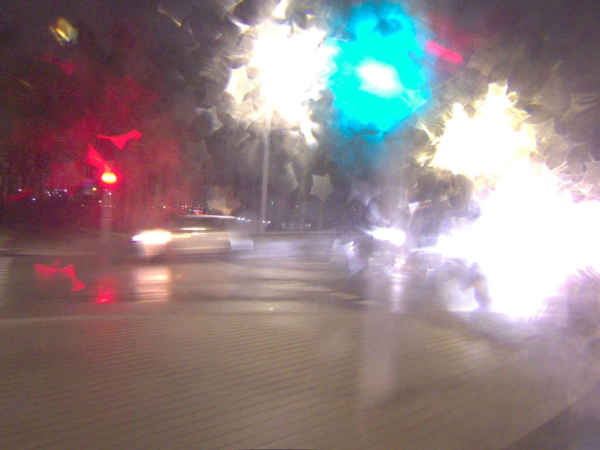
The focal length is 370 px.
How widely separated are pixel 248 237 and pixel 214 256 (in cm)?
148

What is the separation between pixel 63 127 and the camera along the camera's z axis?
18.5m

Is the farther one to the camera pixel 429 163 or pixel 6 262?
pixel 429 163

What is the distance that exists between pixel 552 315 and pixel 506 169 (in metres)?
38.8

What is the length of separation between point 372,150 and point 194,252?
9777 millimetres

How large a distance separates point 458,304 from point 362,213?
79.4ft

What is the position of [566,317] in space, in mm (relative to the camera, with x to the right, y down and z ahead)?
(4371, 1457, 6320)

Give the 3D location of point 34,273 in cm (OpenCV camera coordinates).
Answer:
(-543, 96, 726)

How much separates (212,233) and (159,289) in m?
5.61

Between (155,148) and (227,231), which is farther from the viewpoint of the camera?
(155,148)

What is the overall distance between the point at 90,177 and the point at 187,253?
15150mm

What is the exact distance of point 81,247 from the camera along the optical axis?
13498 millimetres

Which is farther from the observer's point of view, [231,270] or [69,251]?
[69,251]

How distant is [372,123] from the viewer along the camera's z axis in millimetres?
3190

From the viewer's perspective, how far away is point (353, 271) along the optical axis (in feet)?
32.9

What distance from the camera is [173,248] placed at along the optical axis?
449 inches

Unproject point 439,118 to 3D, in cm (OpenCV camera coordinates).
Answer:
(118, -87, 321)

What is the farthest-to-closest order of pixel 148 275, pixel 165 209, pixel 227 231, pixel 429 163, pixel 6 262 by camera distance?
pixel 429 163 → pixel 165 209 → pixel 227 231 → pixel 6 262 → pixel 148 275

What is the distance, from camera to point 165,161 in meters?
19.1

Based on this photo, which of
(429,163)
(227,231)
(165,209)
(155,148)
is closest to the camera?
(227,231)

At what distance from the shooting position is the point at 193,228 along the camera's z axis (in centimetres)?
1168

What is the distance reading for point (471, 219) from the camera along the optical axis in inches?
1720

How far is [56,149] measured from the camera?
26714 mm
